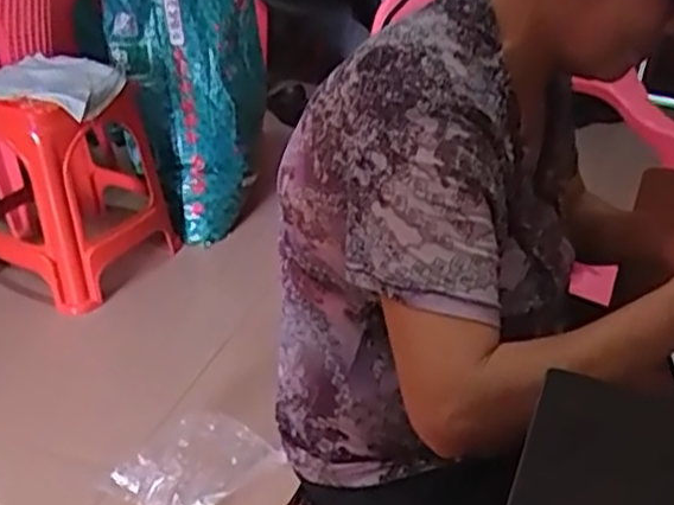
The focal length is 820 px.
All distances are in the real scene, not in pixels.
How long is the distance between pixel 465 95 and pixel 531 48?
6.20 inches

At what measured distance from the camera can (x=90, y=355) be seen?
179.5cm

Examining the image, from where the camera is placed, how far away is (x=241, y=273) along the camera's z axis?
1790 mm

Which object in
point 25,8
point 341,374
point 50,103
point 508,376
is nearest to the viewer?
point 508,376

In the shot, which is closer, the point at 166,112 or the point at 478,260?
the point at 478,260

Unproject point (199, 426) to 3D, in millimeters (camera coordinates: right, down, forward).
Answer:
(-220, 279, 1328)

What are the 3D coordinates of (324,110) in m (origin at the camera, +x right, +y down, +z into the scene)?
(-0.011, -0.121, 0.700)

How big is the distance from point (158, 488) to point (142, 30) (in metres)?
0.937

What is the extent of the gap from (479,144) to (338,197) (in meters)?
0.129

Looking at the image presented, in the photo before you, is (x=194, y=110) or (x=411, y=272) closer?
(x=411, y=272)

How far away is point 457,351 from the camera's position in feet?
1.960

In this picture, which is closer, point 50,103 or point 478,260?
point 478,260

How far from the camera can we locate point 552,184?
2.558 feet

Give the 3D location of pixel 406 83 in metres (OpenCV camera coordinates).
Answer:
(0.054, -0.131, 0.637)

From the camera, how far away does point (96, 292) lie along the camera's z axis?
5.273 ft

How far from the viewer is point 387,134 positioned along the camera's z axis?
0.637 meters

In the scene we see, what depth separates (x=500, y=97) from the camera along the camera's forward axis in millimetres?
670

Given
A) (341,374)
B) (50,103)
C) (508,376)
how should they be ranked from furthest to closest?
(50,103)
(341,374)
(508,376)

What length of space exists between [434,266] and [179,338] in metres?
1.266

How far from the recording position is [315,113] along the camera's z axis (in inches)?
28.27

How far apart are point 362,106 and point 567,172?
0.259m

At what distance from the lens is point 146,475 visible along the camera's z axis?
120.4 centimetres

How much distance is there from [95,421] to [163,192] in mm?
501
